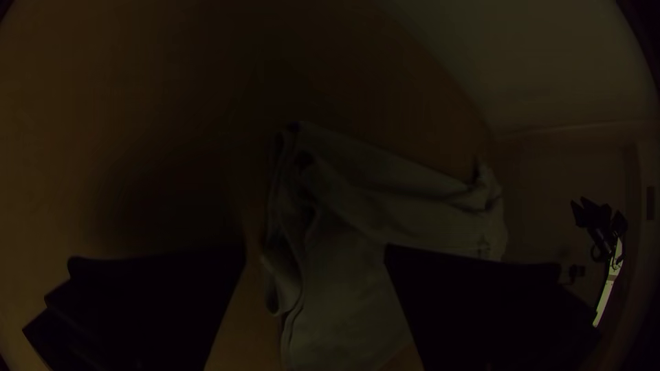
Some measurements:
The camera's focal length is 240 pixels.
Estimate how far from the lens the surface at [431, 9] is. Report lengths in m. About 0.252 m
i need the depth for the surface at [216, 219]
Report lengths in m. About 0.106 m
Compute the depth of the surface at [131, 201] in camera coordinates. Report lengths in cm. About 8.1 cm
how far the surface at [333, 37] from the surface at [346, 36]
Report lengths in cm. About 2.0 cm
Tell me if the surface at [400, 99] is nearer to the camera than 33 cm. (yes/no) Yes
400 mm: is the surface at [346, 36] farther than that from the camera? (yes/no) No
